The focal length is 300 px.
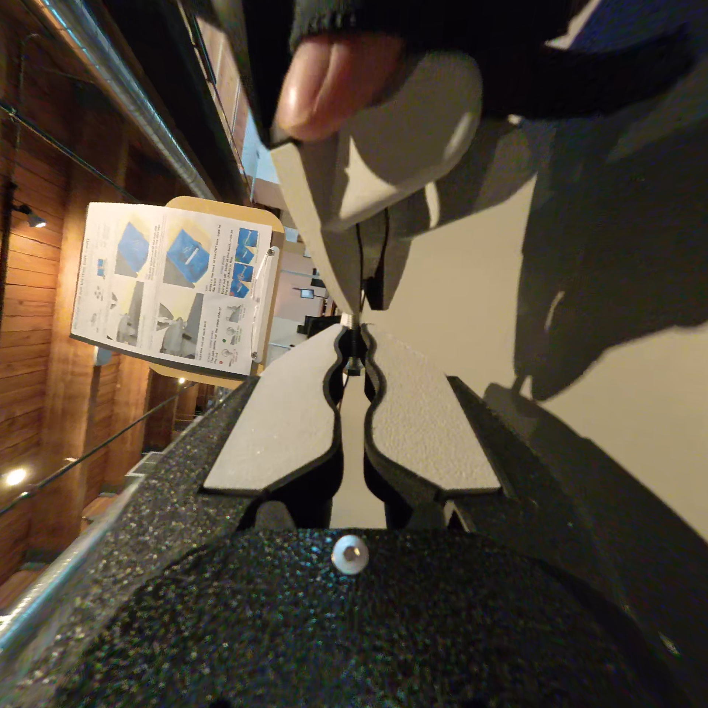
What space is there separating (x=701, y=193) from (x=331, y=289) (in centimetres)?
11.0

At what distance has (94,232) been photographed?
612 mm

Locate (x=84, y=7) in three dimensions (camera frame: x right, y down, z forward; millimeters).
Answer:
(-1468, -1885, 1617)

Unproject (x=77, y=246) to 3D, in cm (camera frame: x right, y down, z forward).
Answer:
(-258.9, -100.4, 278.3)

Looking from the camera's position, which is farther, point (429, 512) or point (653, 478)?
point (653, 478)

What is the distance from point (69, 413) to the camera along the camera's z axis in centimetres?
296.2

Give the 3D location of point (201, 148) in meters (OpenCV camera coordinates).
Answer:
(-2.007, -2.706, 3.910)

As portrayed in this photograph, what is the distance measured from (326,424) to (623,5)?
0.636ft

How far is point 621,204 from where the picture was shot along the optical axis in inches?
4.08

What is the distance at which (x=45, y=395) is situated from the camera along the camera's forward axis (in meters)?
2.892

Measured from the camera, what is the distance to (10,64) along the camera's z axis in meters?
2.065

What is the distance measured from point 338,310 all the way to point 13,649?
4.377 m

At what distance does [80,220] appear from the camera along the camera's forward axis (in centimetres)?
276.4

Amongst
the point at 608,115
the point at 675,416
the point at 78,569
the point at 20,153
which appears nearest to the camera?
the point at 675,416

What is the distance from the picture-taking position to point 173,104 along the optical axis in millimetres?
3153

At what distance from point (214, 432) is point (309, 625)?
49 mm

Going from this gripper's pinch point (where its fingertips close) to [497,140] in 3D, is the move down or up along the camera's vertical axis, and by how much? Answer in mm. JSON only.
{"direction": "up", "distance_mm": 58}

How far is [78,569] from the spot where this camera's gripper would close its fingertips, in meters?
3.848

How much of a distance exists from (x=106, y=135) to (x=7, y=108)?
58.91 inches

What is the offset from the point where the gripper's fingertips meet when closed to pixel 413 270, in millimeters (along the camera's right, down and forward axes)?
(57, -71, 143)

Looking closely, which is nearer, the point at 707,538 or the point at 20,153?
the point at 707,538

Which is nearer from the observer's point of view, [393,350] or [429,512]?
[429,512]

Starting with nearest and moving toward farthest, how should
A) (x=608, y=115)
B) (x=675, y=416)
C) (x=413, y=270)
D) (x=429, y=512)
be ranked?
(x=429, y=512) → (x=675, y=416) → (x=608, y=115) → (x=413, y=270)

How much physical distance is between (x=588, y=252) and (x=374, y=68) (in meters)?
0.100

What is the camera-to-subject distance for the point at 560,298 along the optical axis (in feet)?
0.397

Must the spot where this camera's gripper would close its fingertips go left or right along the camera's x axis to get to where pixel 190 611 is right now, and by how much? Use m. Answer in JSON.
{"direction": "left", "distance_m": 0.024}

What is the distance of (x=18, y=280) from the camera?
2.424 metres
